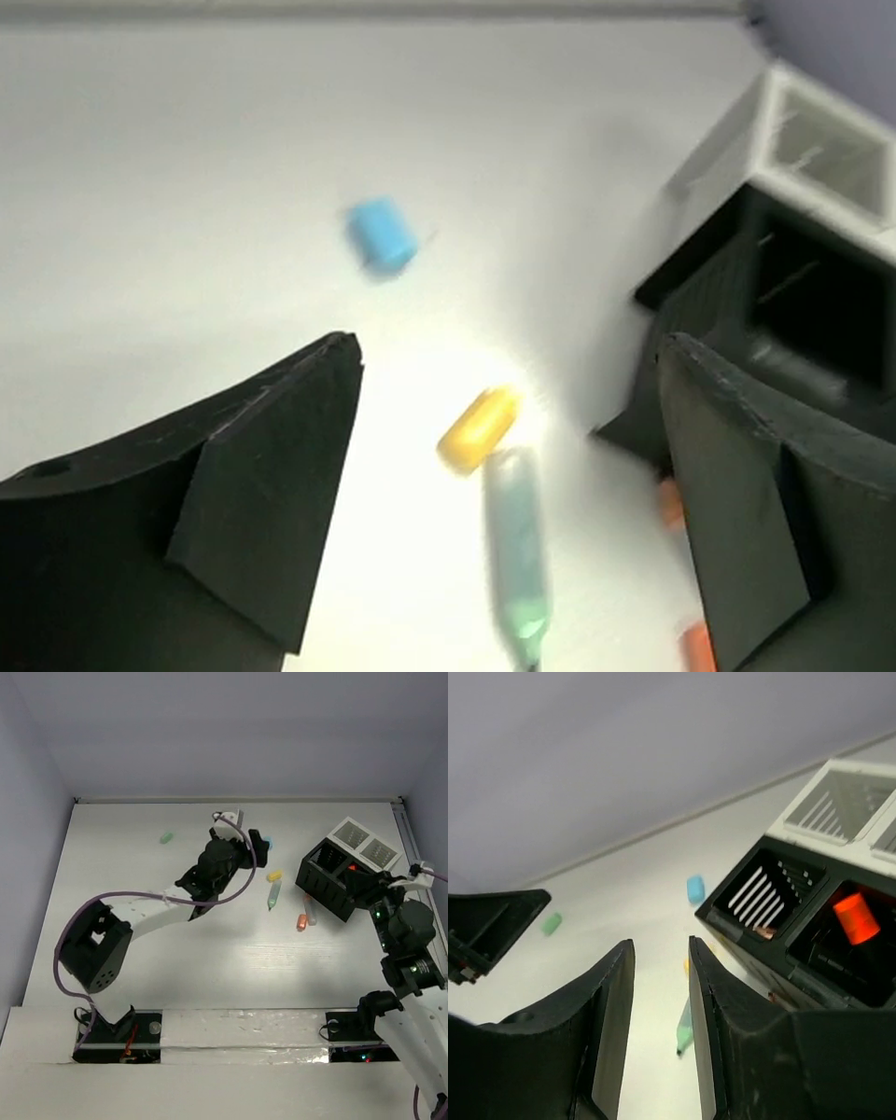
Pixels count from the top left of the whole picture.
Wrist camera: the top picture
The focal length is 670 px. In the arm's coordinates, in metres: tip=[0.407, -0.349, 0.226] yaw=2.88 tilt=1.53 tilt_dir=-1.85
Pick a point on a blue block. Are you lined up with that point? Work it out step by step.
Blue block: at (382, 234)
Where the gripper would land if lowered vertically: (358, 556)
Error right in the picture ≈ -0.014 m (measured parallel to the ground, though from here the point appears right of the landing spot)
Error up in the picture ≈ 0.165 m
Picture right, in the arm's axes = (cos(yaw), sin(yaw)) = (cos(2.88), sin(2.88)) = (-0.966, 0.259)
Picture up, in the arm's axes = (-sin(yaw), cos(yaw)) = (-0.259, -0.966)
Move = error right × picture right + error up × picture up = -0.014 × (-0.966, 0.259) + 0.165 × (-0.259, -0.966) = (-0.029, -0.163) m
New position = tip + move = (0.407, -0.349) + (-0.029, -0.163) = (0.378, -0.512) m
Length of the move = √((-0.029)² + (-0.163)²) = 0.166 m
Lined up (within 0.02 m)? 0.166 ≥ 0.02, so no
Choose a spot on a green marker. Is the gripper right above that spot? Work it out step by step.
Green marker: at (517, 547)
Where the gripper would land if lowered vertically: (358, 556)
Error right in the picture ≈ 0.076 m
Error up in the picture ≈ 0.010 m
Picture right, in the arm's axes = (cos(yaw), sin(yaw)) = (cos(2.88), sin(2.88)) = (-0.966, 0.259)
Picture up, in the arm's axes = (-sin(yaw), cos(yaw)) = (-0.259, -0.966)
Move = error right × picture right + error up × picture up = 0.076 × (-0.966, 0.259) + 0.010 × (-0.259, -0.966) = (-0.076, 0.010) m
New position = tip + move = (0.407, -0.349) + (-0.076, 0.010) = (0.331, -0.339) m
Length of the move = √((-0.076)² + 0.010²) = 0.077 m
Lined up (within 0.02 m)? 0.077 ≥ 0.02, so no
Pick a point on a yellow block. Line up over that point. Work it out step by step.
Yellow block: at (480, 429)
Where the gripper would land if lowered vertically: (358, 556)
Error right in the picture ≈ 0.049 m
Error up in the picture ≈ 0.061 m
Picture right, in the arm's axes = (cos(yaw), sin(yaw)) = (cos(2.88), sin(2.88)) = (-0.966, 0.259)
Picture up, in the arm's axes = (-sin(yaw), cos(yaw)) = (-0.259, -0.966)
Move = error right × picture right + error up × picture up = 0.049 × (-0.966, 0.259) + 0.061 × (-0.259, -0.966) = (-0.063, -0.046) m
New position = tip + move = (0.407, -0.349) + (-0.063, -0.046) = (0.344, -0.395) m
Length of the move = √((-0.063)² + (-0.046)²) = 0.078 m
Lined up before moving (within 0.02 m)? 0.078 ≥ 0.02, so no
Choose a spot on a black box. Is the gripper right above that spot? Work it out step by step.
Black box: at (704, 301)
Where the gripper would land if lowered vertically: (358, 556)
Error right in the picture ≈ 0.134 m
Error up in the picture ≈ 0.103 m
Picture right, in the arm's axes = (cos(yaw), sin(yaw)) = (cos(2.88), sin(2.88)) = (-0.966, 0.259)
Picture up, in the arm's axes = (-sin(yaw), cos(yaw)) = (-0.259, -0.966)
Move = error right × picture right + error up × picture up = 0.134 × (-0.966, 0.259) + 0.103 × (-0.259, -0.966) = (-0.156, -0.065) m
New position = tip + move = (0.407, -0.349) + (-0.156, -0.065) = (0.251, -0.414) m
Length of the move = √((-0.156)² + (-0.065)²) = 0.169 m
Lined up (within 0.02 m)? 0.169 ≥ 0.02, so no
